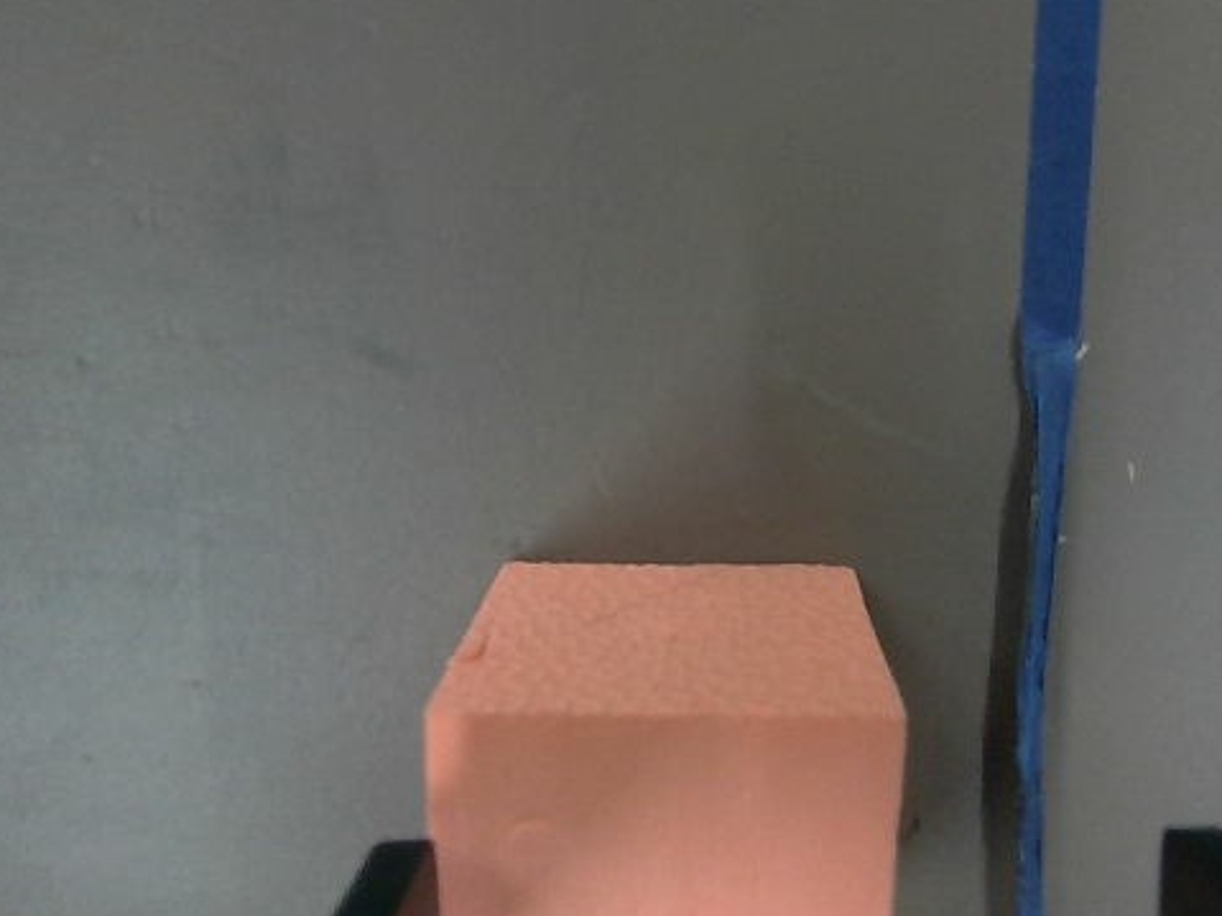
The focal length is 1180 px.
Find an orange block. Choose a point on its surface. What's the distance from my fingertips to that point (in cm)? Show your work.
Where the fingertips would meet: pixel (792, 861), depth: about 16.0 cm
Orange block: pixel (667, 743), depth: about 14.0 cm
Ahead = object depth - fingertip depth = 14.0 - 16.0 = -2.0 cm
Right of the fingertips: about -1.6 cm
Down from the fingertips: about -2.1 cm
Distance = sqrt(ahead^2 + right^2 + down^2) = sqrt((-2.0)^2 + (-1.6)^2 + (-2.1)^2) = 3.3 cm
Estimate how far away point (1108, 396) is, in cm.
19.3
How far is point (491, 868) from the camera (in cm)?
14.2
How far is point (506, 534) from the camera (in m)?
0.198
